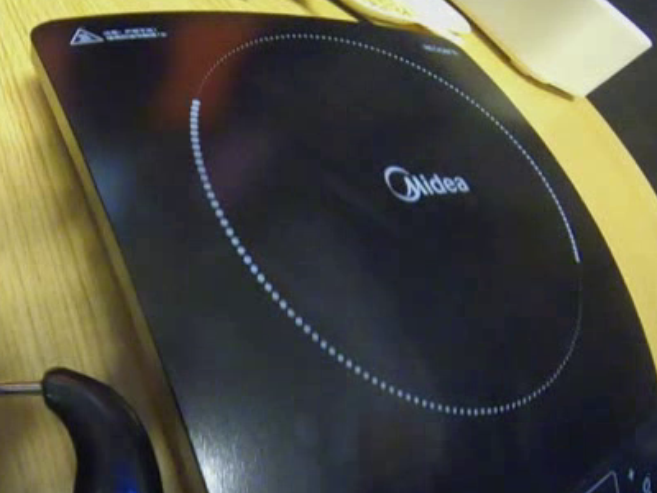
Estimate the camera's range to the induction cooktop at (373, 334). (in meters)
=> 0.166 meters from the camera.
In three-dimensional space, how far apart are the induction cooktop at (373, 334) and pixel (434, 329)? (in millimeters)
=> My estimate is 26 millimeters.
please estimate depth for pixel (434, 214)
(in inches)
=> I'd say 8.2 inches.
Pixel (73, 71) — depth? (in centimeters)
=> 17.8 centimeters from the camera.
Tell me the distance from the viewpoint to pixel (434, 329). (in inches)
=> Pixel (434, 329) sits about 7.0 inches away.
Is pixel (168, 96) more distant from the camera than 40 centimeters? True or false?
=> False.
